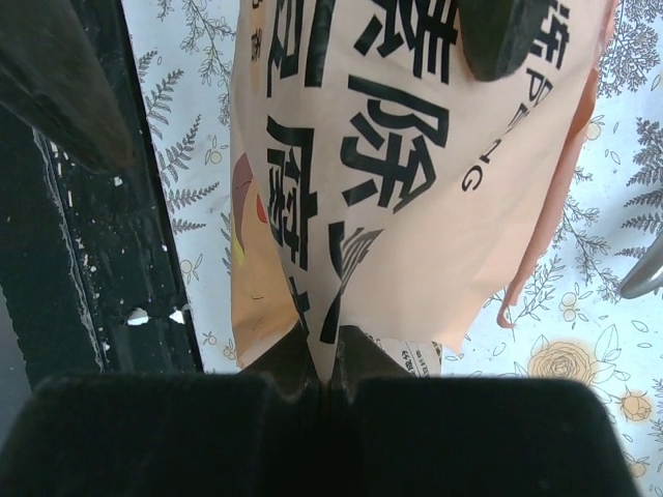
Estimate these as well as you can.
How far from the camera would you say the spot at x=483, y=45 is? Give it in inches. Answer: 2.9 in
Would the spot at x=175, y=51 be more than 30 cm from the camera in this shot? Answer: No
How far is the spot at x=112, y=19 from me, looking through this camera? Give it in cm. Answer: 25.1 cm
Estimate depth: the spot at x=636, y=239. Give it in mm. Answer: 253 mm
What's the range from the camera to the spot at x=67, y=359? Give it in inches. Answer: 10.9 in
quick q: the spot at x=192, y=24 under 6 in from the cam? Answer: No
